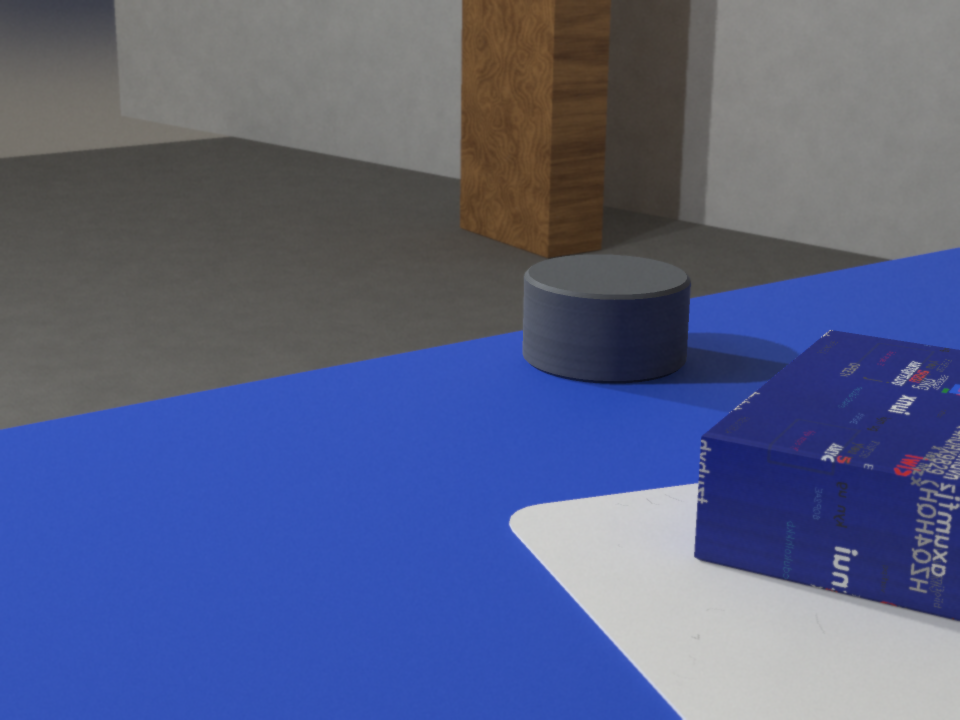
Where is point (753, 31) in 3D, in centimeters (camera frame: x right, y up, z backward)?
(65.1, 78.2, -365.2)

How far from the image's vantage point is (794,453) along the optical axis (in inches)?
11.39

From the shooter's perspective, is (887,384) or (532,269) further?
(532,269)

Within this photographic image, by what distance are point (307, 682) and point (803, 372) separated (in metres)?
0.13

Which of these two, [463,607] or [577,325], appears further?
[577,325]

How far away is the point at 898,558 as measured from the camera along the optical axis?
285 millimetres

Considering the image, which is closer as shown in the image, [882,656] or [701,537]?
[882,656]

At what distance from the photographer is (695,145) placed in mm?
3833

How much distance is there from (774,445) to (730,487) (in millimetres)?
13

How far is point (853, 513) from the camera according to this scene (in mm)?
287

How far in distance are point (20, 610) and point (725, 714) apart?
13.0 cm

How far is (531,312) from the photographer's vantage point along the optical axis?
0.42m

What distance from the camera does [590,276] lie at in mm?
422

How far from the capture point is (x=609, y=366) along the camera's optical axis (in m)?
0.41

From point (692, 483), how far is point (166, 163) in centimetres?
436.4

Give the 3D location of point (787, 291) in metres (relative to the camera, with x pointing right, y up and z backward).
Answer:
(0.101, 0.023, -0.504)

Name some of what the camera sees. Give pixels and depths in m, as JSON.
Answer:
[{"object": "cylinder", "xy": [606, 318], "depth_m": 0.405}]

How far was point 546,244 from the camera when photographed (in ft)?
11.49
